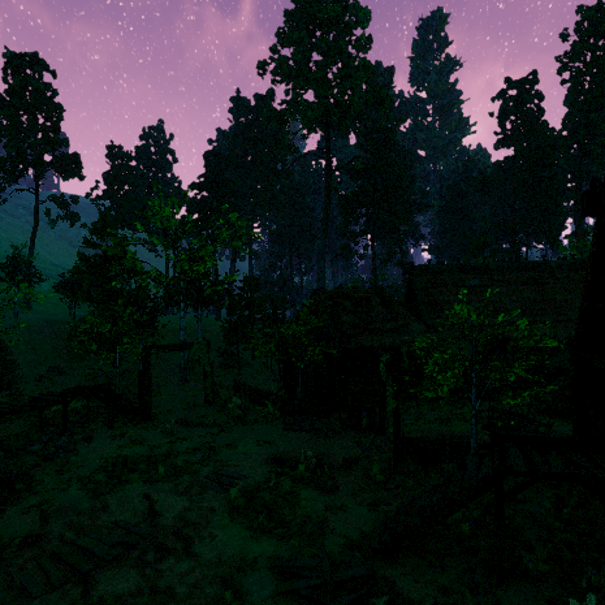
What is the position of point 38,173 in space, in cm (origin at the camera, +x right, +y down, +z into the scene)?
(-2937, -1433, 4638)

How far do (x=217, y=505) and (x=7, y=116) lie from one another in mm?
54121

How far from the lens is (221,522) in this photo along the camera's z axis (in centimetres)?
1060

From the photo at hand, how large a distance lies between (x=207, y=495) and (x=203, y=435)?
238 inches

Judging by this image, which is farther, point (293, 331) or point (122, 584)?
point (293, 331)

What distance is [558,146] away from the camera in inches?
2310

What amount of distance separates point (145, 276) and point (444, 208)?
5217cm

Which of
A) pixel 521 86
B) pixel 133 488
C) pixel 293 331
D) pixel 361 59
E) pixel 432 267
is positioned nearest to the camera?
pixel 133 488

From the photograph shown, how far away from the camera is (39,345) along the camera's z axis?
38655 mm

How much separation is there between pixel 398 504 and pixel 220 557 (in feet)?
14.3

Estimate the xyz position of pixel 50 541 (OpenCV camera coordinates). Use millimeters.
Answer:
(-6136, 5809, 10127)

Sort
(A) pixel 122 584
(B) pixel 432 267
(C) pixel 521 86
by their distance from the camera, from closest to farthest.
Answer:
1. (A) pixel 122 584
2. (B) pixel 432 267
3. (C) pixel 521 86

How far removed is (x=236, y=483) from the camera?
12689 millimetres

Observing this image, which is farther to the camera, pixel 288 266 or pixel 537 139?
pixel 288 266

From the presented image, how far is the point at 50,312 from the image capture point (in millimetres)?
51154

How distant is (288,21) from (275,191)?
22.5 meters

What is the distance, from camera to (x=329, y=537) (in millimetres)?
9647

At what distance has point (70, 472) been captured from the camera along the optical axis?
1382 centimetres

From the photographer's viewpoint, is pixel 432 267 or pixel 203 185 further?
pixel 203 185

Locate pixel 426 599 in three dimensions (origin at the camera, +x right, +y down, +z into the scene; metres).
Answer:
(2.24, 5.40, 7.56)

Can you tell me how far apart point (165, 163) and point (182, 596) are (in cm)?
6746

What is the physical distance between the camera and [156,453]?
15.6 meters

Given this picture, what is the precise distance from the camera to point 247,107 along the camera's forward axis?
66071mm
